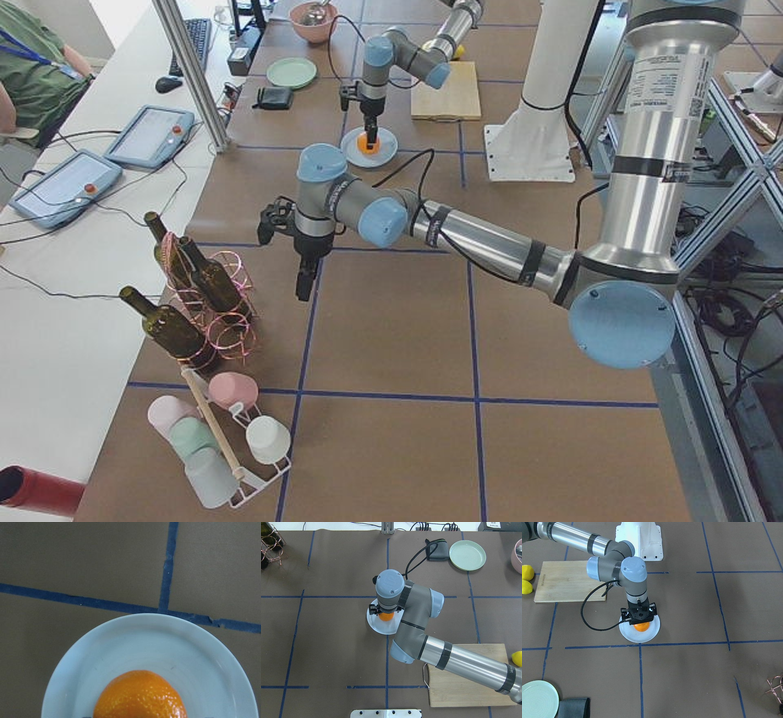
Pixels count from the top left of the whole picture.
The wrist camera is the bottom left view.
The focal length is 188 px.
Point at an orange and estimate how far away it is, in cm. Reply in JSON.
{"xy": [140, 695], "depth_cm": 14.7}
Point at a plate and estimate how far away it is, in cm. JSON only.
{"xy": [163, 640], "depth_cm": 18.4}
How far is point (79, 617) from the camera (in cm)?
19.4
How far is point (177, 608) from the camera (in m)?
0.19
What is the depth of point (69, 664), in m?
0.18
